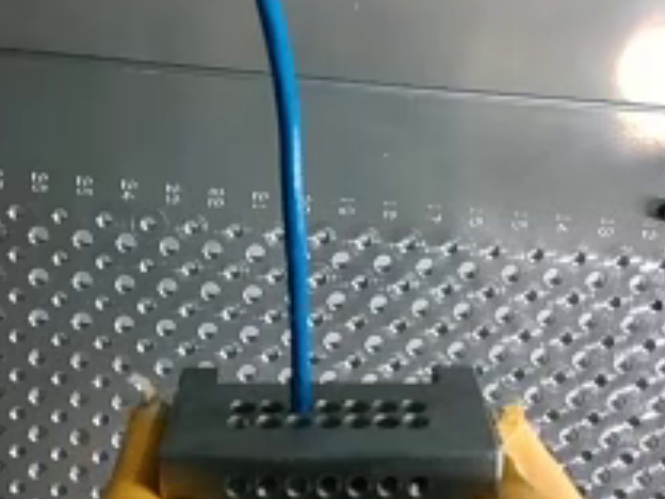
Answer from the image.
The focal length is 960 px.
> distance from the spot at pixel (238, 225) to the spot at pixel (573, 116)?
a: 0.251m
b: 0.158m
b: 0.158m
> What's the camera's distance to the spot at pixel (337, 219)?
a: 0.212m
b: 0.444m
b: 0.444m
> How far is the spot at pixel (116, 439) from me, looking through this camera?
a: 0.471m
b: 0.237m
a: 0.471m
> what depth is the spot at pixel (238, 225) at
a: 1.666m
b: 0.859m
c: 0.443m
c: 0.443m
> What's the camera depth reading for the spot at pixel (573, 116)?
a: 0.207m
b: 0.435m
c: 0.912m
b: 0.435m
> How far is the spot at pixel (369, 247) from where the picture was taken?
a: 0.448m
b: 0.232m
a: 0.448m
